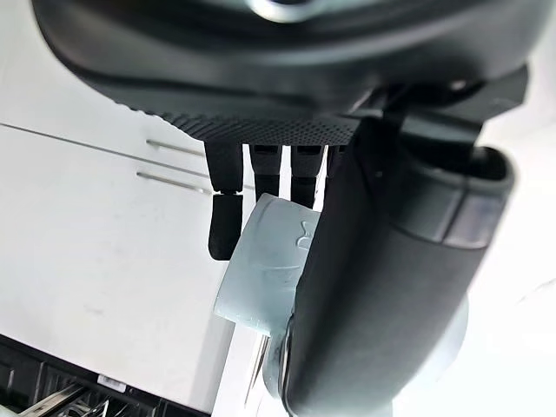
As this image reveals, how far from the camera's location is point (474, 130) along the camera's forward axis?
4.7 centimetres

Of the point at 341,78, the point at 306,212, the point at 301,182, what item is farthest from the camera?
the point at 301,182

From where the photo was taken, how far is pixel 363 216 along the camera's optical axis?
0.048 meters

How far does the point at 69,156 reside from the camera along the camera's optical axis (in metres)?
0.543

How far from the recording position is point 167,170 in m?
0.509

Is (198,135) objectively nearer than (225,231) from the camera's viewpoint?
Yes

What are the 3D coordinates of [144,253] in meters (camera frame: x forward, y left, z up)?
(0.510, 0.283, -0.062)

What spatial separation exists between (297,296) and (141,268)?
52.8 centimetres

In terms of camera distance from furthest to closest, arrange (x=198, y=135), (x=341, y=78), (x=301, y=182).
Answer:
(x=301, y=182) > (x=198, y=135) > (x=341, y=78)

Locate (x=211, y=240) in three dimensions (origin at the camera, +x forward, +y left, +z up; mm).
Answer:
(133, 40, -10)

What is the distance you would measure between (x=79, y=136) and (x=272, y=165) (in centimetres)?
59.0

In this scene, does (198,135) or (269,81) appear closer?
(269,81)

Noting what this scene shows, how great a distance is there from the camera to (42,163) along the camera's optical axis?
551 mm

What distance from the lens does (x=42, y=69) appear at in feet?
1.849

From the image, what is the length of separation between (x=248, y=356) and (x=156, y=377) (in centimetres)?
20.4

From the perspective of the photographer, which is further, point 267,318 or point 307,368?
point 267,318

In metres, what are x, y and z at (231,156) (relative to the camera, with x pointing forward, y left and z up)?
(0.128, 0.029, 0.032)

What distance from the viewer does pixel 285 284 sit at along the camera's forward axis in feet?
0.351

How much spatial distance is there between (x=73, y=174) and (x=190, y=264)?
31.9 cm

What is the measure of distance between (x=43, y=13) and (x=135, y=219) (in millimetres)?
547

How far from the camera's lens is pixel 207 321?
0.484 metres

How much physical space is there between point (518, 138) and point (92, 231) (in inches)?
41.27

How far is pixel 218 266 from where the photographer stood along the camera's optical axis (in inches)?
19.17
